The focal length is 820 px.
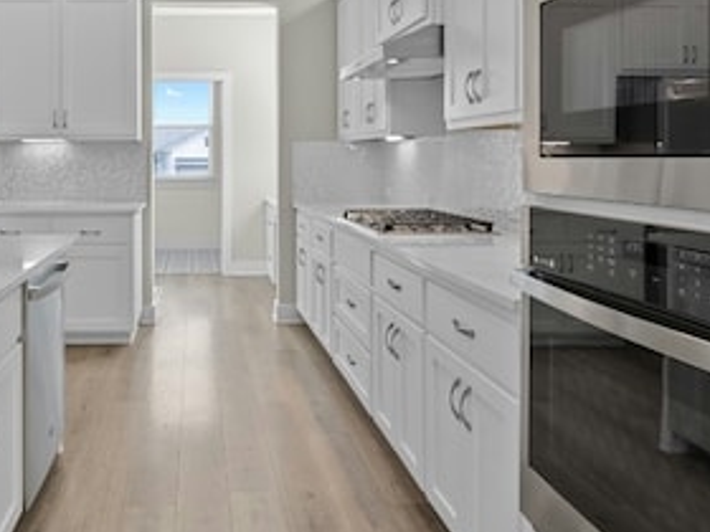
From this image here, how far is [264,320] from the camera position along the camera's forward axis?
19.8 feet

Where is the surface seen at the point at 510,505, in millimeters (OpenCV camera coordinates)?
(341, 543, 2089)

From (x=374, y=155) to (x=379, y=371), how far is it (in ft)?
8.67

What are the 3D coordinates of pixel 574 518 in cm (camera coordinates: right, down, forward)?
(36, 43, 159)

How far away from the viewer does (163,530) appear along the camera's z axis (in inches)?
106

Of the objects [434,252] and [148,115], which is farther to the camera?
[148,115]

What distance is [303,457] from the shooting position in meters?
3.40

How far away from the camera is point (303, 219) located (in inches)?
214

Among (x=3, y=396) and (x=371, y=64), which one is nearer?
(x=3, y=396)

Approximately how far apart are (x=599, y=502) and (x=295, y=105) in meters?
4.55

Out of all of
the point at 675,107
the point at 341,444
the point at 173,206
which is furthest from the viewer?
the point at 173,206

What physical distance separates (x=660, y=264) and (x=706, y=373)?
0.53ft

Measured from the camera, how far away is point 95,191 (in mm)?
5490

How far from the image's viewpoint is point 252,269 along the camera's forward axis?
839cm

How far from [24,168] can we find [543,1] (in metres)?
4.60

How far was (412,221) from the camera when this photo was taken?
3879mm

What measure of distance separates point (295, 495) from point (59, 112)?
3.16 metres

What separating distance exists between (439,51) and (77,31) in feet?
9.16

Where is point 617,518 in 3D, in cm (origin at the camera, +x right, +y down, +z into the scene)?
(40, 39, 145)

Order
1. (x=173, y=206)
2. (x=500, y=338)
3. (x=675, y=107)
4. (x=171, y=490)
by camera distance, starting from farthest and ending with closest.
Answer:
1. (x=173, y=206)
2. (x=171, y=490)
3. (x=500, y=338)
4. (x=675, y=107)

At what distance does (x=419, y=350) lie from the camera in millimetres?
2817

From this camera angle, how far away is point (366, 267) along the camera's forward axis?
12.0ft

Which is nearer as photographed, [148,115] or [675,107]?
[675,107]
